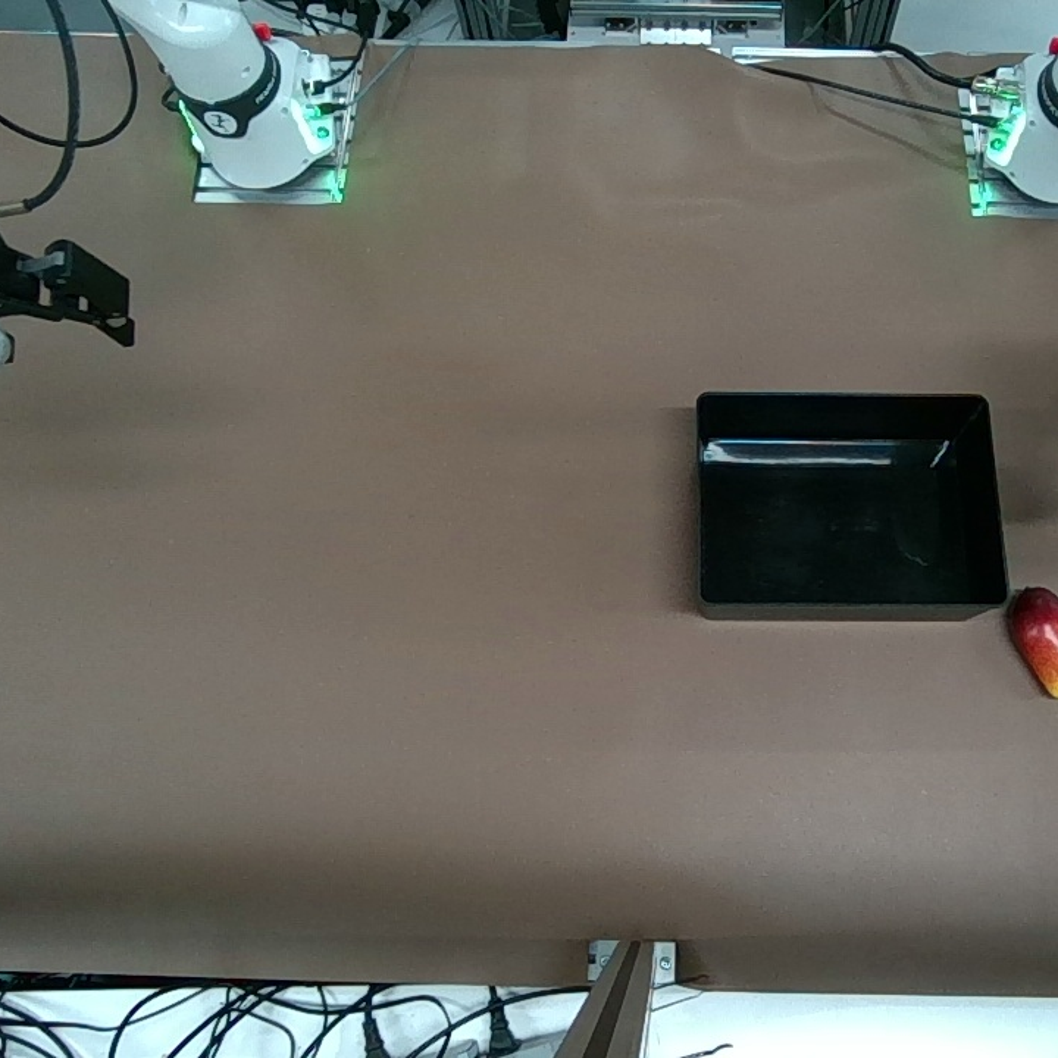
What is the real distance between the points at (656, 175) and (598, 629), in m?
0.611
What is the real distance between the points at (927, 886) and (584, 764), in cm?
37.8
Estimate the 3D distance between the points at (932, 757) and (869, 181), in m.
0.744
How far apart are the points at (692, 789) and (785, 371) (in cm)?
51.4
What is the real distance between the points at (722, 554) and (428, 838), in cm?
44.2
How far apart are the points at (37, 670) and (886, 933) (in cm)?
95.6
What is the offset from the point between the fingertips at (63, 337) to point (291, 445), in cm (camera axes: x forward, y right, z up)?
44.2, 0.2, -4.2
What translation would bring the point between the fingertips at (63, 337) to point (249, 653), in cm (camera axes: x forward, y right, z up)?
35.7, -1.3, -27.9
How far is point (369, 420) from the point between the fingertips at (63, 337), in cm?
46.0
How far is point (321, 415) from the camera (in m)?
1.159
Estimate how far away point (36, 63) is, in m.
1.324
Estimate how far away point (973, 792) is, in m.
1.015
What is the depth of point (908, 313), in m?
1.207
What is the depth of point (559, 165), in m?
1.263
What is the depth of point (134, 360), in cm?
118.5
